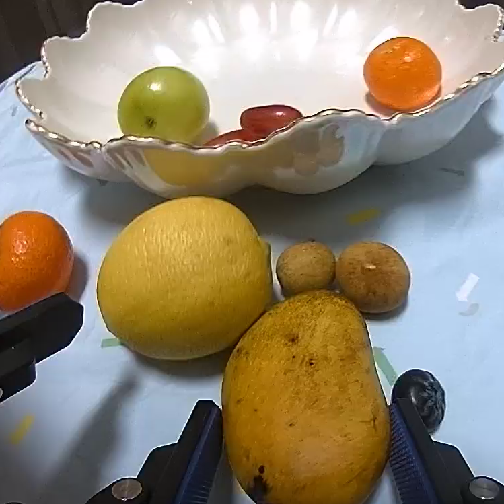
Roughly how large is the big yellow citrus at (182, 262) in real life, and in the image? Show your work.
True span ~ 5.1 cm
Endpoints: (177, 198), (190, 360)
Apparent span = sqrt((190 - 177)**2 + (360 - 198)**2) = 163 px
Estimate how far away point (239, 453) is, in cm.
10.1
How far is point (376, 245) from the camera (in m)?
0.146
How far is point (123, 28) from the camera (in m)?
0.238
